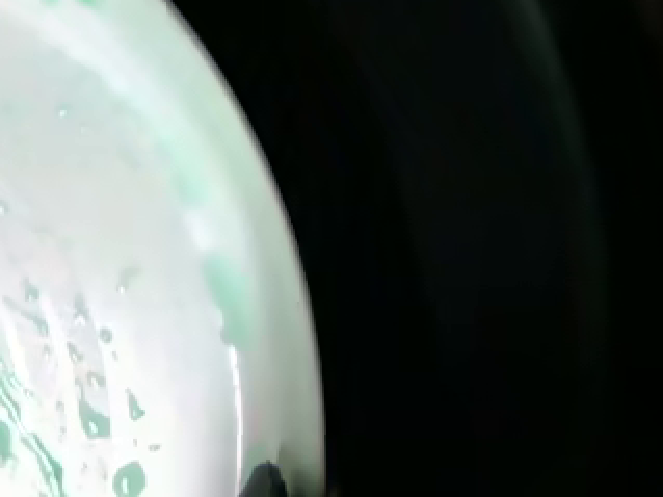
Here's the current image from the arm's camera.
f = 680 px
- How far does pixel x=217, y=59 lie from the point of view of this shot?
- 0.119 meters
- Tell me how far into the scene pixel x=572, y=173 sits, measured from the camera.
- 0.120 meters
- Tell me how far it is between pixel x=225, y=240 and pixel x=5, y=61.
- 0.051 meters
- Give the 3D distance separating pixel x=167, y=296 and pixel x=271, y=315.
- 0.018 meters
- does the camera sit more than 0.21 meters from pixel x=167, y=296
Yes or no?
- No
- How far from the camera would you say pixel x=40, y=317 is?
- 0.114 meters
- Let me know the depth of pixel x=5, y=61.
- 0.117 meters
